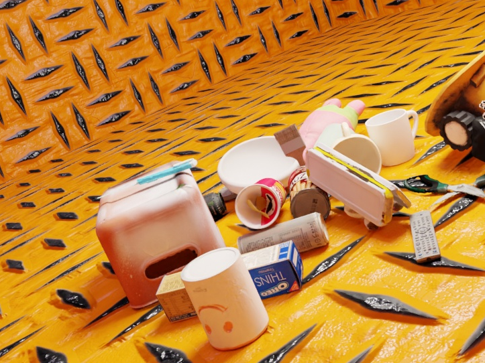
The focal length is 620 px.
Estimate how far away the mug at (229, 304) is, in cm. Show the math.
Edges: (205, 252), (246, 344)
True span parallel to the image plane ≈ 12.9 cm
Apparent span = √((246 - 205)² + (344 - 252)²) = 101 px
Depth = focal length · true span / apparent span = 620 · 12.9 / 101 = 79.2 cm
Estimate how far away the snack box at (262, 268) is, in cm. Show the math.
Edges: (159, 302), (302, 262)
True span parallel to the image plane ≈ 21.3 cm
Apparent span = √((302 - 159)² + (302 - 262)²) = 148 px
Depth = focal length · true span / apparent span = 620 · 21.3 / 148 = 89.2 cm
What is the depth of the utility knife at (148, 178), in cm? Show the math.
Edges: (100, 200), (196, 160)
True span parallel to the image plane ≈ 17.4 cm
Apparent span = √((196 - 100)² + (200 - 160)²) = 104 px
Depth = focal length · true span / apparent span = 620 · 17.4 / 104 = 103.7 cm
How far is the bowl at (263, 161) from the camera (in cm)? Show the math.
Edges: (217, 174), (297, 161)
True span parallel to the image plane ≈ 16.8 cm
Apparent span = √((297 - 217)² + (174 - 161)²) = 81 px
Depth = focal length · true span / apparent span = 620 · 16.8 / 81 = 128.6 cm
